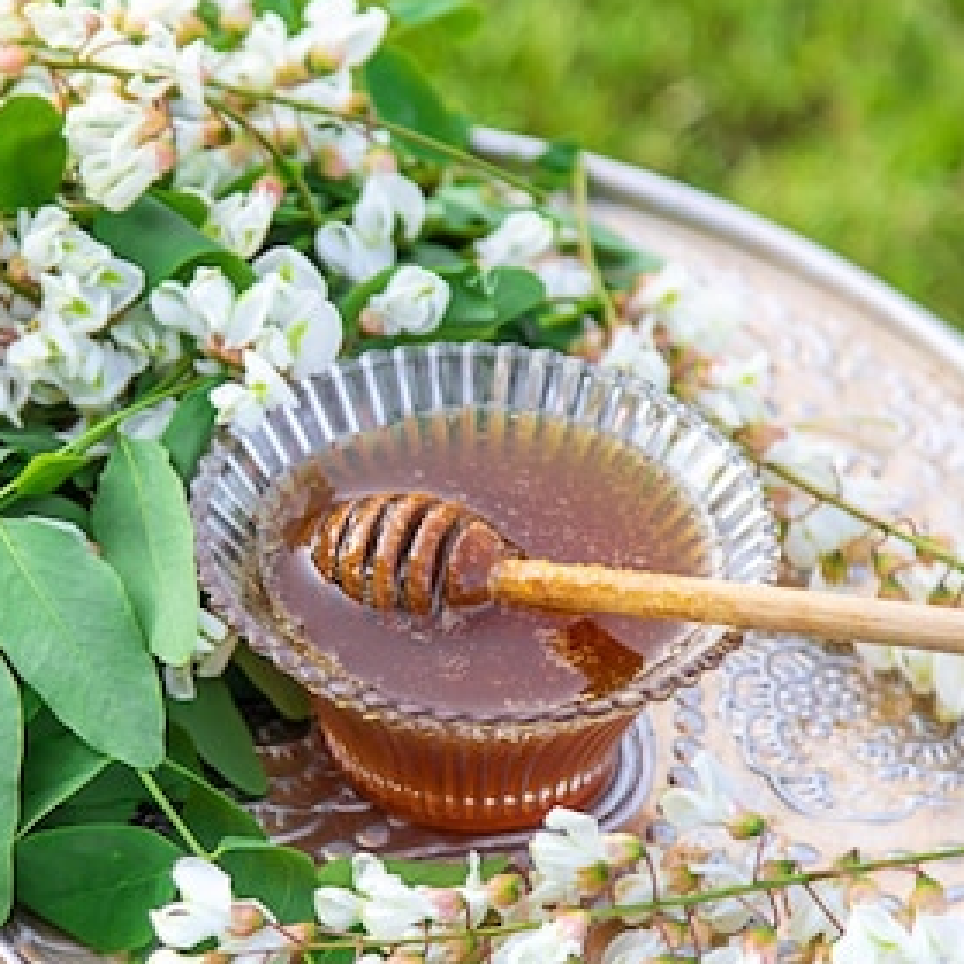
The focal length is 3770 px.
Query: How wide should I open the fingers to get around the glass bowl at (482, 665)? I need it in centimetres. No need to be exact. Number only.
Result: 11
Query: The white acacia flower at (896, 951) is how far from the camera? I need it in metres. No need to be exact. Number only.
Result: 0.68
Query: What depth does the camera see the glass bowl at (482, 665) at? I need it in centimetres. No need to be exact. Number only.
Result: 71
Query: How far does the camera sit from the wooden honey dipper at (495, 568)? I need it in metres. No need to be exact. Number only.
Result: 0.71
